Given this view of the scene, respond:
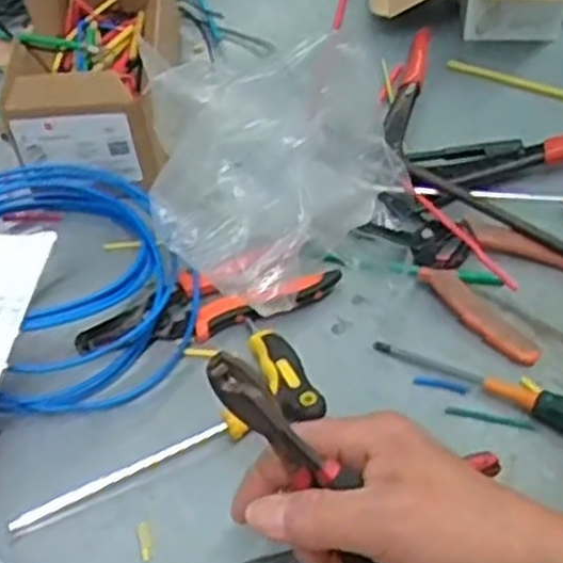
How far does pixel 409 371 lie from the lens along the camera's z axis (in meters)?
0.532

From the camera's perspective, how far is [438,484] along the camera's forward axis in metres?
0.377

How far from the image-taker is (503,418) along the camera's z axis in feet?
1.668

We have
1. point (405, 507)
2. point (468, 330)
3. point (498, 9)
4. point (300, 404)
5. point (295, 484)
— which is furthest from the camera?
point (498, 9)

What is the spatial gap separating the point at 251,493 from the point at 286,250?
0.132m

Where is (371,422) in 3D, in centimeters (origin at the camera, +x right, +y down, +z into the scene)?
(4.3, 6.7, 41.0)

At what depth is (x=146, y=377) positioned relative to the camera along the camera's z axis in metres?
0.534

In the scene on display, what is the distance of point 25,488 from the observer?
0.493m

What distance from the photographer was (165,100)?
1.915 feet

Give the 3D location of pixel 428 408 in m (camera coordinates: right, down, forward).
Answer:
(0.089, 0.077, 0.518)

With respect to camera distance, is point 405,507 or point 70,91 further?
point 70,91

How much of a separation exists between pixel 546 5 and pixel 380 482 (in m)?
0.487

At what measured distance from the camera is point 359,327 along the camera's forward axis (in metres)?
0.560

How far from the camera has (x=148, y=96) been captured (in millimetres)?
577

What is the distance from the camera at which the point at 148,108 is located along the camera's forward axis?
0.585 m

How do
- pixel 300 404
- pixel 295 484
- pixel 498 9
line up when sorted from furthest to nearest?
pixel 498 9
pixel 300 404
pixel 295 484

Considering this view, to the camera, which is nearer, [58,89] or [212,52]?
[58,89]

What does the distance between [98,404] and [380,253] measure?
20.7 centimetres

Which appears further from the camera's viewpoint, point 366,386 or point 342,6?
point 342,6

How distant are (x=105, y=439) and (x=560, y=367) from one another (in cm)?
27.8

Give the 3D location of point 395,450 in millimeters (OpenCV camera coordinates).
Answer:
(52, 77, 393)

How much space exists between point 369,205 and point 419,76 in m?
0.178

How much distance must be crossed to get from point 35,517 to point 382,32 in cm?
49.4
